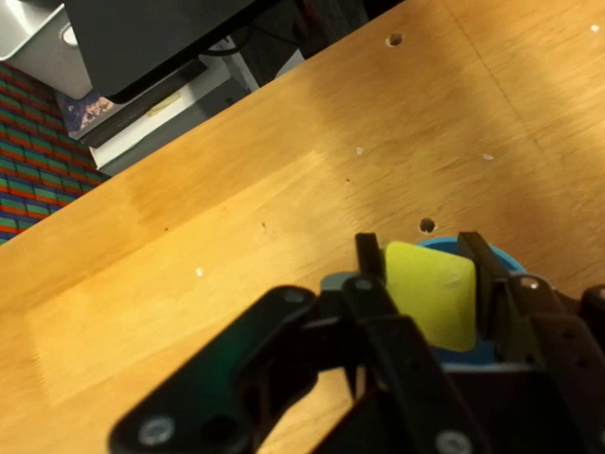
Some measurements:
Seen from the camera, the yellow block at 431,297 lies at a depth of 142 millimeters.
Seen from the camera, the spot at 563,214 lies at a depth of 260 millimeters.
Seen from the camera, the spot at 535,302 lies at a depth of 113 millimeters.
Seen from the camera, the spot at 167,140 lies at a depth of 1014 millimeters.
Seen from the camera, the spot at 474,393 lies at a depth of 86 millimeters.
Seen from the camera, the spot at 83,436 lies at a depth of 353 millimeters.
